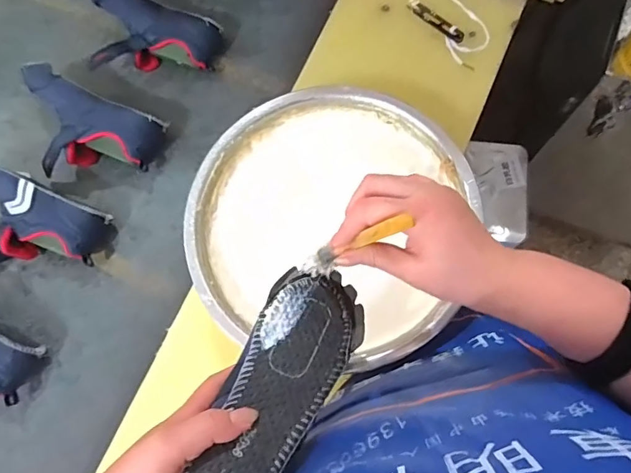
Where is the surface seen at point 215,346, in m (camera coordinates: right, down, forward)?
(-0.119, 0.132, 0.560)

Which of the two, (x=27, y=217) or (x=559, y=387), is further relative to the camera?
(x=27, y=217)

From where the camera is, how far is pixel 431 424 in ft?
0.910

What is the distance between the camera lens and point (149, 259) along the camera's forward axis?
0.697 meters

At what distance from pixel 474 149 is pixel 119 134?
0.774 metres

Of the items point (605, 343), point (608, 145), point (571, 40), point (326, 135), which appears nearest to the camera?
point (605, 343)

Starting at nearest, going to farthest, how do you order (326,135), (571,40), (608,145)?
(326,135) → (571,40) → (608,145)

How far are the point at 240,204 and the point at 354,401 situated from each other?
29.1 cm

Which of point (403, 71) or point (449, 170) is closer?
point (449, 170)

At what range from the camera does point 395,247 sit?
0.340 m

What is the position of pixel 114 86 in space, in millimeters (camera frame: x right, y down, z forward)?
(-322, -242, 765)

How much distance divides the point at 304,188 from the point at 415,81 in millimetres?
242

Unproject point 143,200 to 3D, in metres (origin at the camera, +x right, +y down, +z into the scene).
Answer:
(-0.259, -0.054, 0.716)

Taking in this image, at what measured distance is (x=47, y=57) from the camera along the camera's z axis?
80.0 centimetres

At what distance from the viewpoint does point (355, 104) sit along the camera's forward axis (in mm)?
583

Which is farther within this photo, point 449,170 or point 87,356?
point 87,356

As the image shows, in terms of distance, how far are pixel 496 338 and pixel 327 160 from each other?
30.4 cm

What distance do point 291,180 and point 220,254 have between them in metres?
0.133

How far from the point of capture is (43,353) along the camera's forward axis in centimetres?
64.2

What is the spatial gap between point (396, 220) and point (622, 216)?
5.173ft

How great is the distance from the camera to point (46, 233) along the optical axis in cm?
65.7

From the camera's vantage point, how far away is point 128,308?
2.221 feet

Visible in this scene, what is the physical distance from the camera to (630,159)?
137.3 cm
